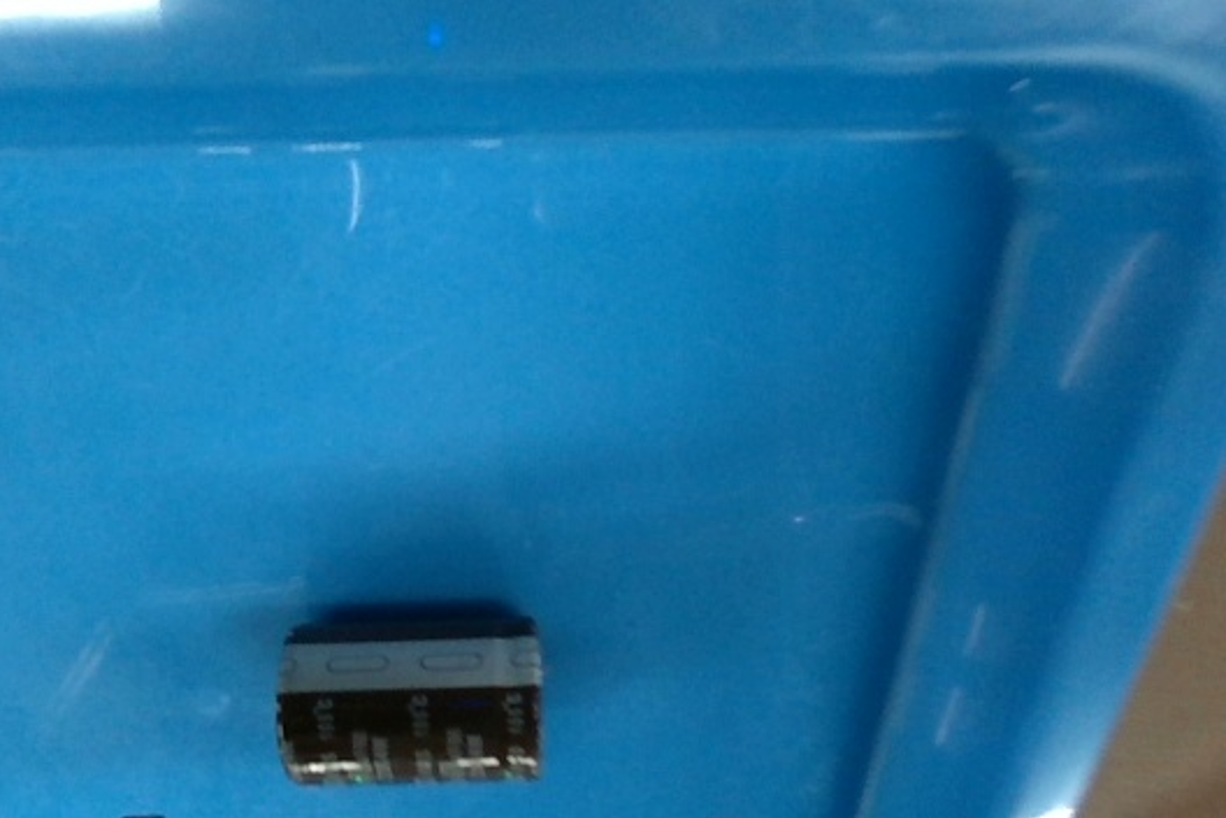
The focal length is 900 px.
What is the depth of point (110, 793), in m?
0.198
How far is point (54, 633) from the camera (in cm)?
17.6
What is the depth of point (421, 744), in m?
0.153
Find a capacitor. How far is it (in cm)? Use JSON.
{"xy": [409, 702], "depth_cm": 15.2}
